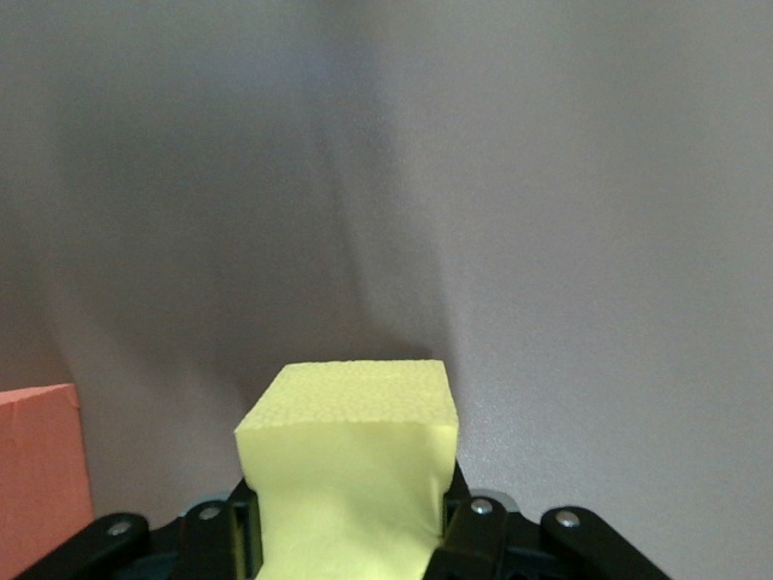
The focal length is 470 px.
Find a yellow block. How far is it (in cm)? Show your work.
Location: (347, 444)
Edges: (243, 470), (452, 470)
Span in pixels = 452 - 243 = 209 px
Real span ~ 5.5 cm
Distance = focal length * real span / span in pixels = 470 * 5.5 / 209 = 12.4 cm
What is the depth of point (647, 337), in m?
0.19
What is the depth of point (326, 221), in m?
0.18
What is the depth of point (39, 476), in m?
0.16
